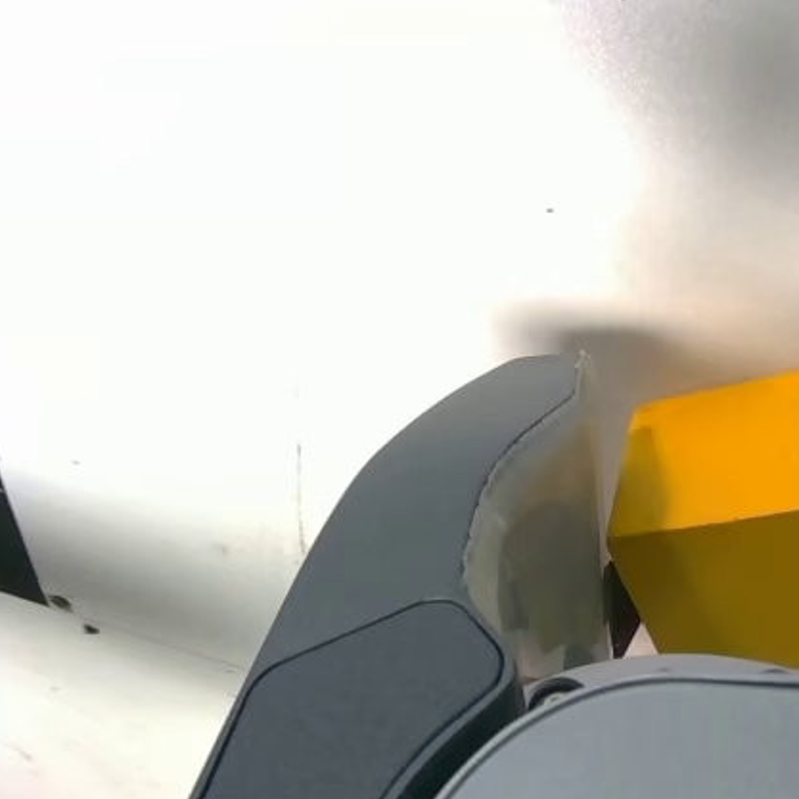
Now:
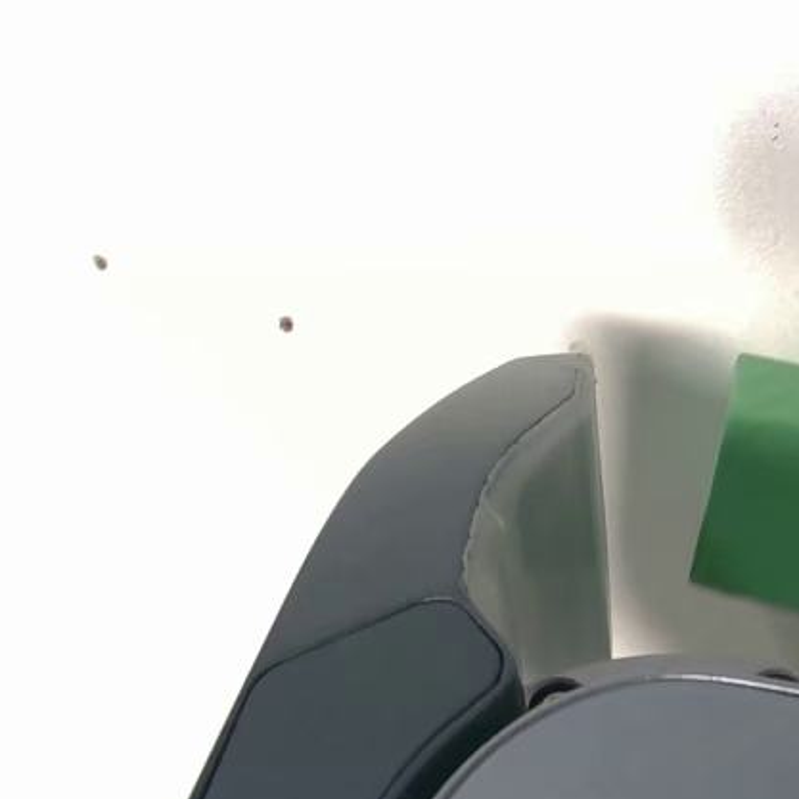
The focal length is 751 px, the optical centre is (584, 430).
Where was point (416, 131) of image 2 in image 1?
out of view
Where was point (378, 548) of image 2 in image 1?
on the gripper
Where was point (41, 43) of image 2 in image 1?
out of view
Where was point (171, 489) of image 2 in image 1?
out of view
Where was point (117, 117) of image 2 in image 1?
out of view
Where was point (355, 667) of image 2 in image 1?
on the gripper
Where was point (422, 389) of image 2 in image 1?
out of view
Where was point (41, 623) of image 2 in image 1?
out of view
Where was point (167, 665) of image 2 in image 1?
out of view
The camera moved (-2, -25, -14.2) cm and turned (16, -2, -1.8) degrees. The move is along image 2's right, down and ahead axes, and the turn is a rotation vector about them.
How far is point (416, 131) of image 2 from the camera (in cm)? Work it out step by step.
Match in image 1: out of view, so can't triangulate
Estimated depth ≈ 17.3 cm
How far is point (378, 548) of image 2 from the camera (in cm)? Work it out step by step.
Match in image 1: it moves with the camera, so can't triangulate
Estimated depth ≈ 8.2 cm
